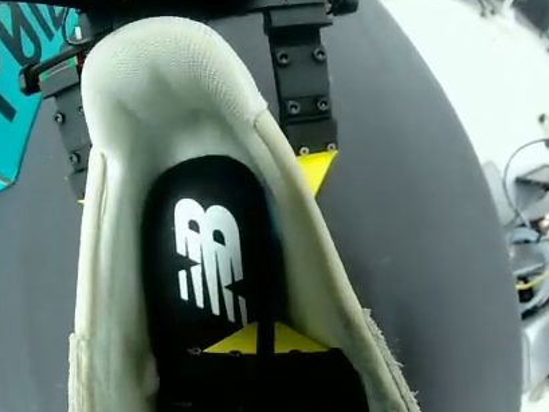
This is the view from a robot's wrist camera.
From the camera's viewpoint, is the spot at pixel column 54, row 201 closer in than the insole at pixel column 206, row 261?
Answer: no
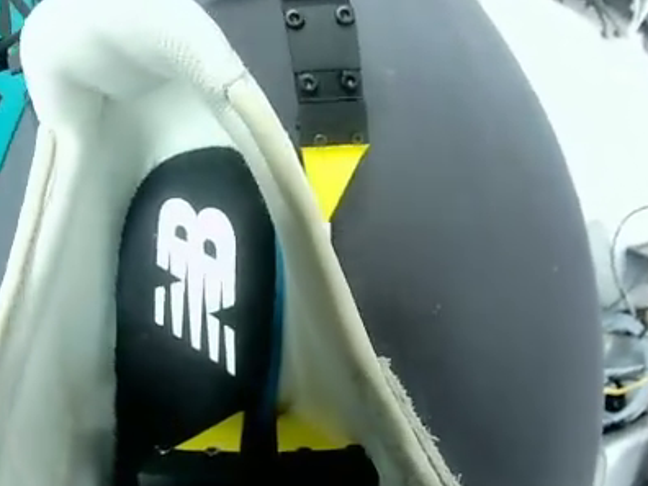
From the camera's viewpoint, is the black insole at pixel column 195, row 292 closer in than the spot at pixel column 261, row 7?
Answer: yes
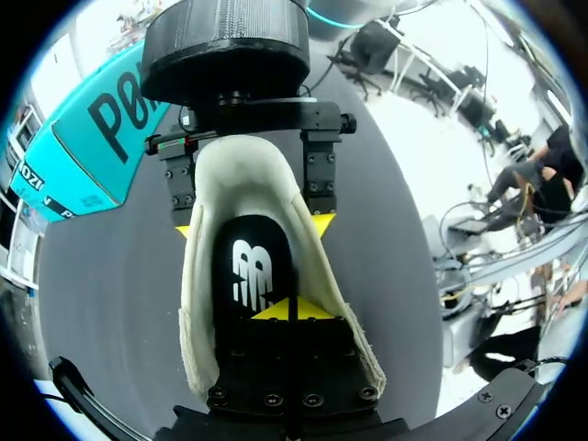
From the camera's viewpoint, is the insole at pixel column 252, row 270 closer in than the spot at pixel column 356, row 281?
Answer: yes
